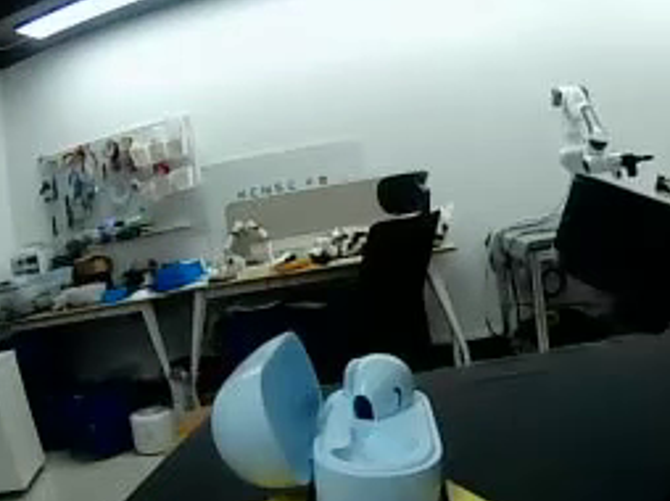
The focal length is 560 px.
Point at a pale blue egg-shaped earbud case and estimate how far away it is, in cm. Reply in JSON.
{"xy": [375, 481], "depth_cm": 9.2}
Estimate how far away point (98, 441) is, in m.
2.416
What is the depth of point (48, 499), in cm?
195.1
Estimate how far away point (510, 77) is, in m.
2.972
